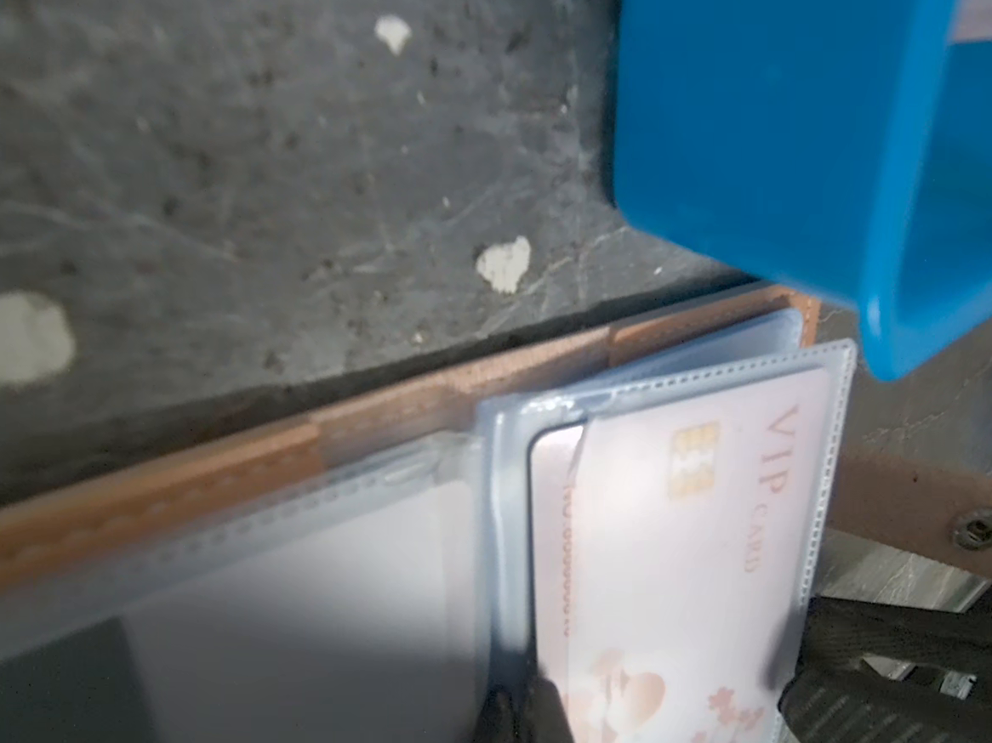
Operator: To open up space between the gripper and the small blue plastic tray at (815, 133), which way should the gripper move sideways?
Robot: left
Operator: Is the pale-pink credit card at (673, 494) left of the robot's gripper in this frame?
Robot: no
Operator: In the image, does the small blue plastic tray at (815, 133) appear up or down from the pale-pink credit card at (673, 494)?
Robot: up
Operator: quick depth q: does the small blue plastic tray at (815, 133) need to go farther from the cam or closer to the cam to get to the pale-pink credit card at (673, 494)?
Robot: farther
